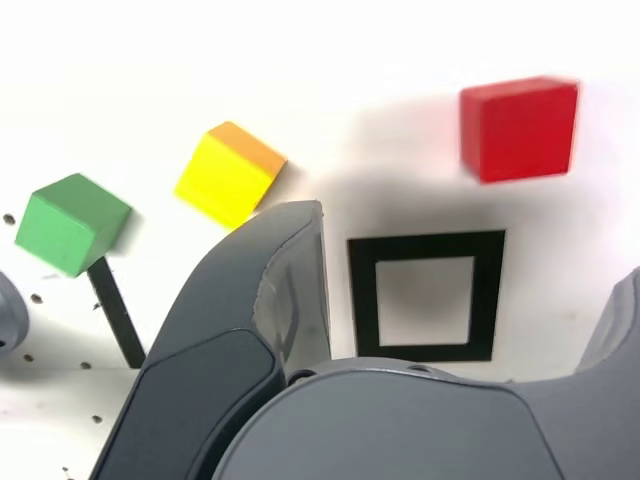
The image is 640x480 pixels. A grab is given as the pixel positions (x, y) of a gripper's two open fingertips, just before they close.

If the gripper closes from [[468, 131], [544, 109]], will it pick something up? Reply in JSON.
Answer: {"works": false, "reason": "too_narrow"}

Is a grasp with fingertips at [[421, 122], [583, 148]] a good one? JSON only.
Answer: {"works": true}

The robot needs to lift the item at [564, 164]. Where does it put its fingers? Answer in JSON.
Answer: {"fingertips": [[481, 58], [519, 185]]}

